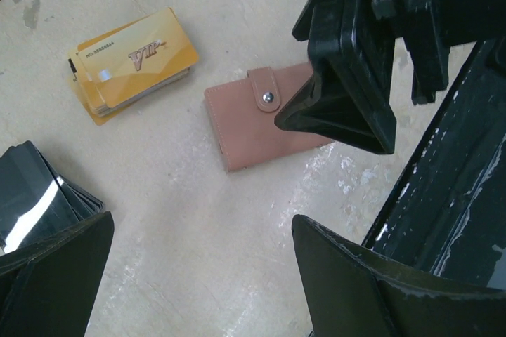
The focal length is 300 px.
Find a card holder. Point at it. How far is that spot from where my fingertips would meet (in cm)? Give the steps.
Where the fingertips would meet: pixel (201, 220), depth ≈ 14.8 cm
Card holder: pixel (247, 101), depth ≈ 26.5 cm
Ahead = object depth - fingertip depth = 26.5 - 14.8 = 11.7 cm
Right of the fingertips ≈ 3.4 cm
Down from the fingertips ≈ -8.5 cm
Distance = sqrt(ahead^2 + right^2 + down^2) = sqrt(11.7^2 + 3.4^2 + (-8.5)^2) = 14.9 cm
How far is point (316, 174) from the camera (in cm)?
28.4
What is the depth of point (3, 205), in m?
0.227
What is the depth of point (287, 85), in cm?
26.9
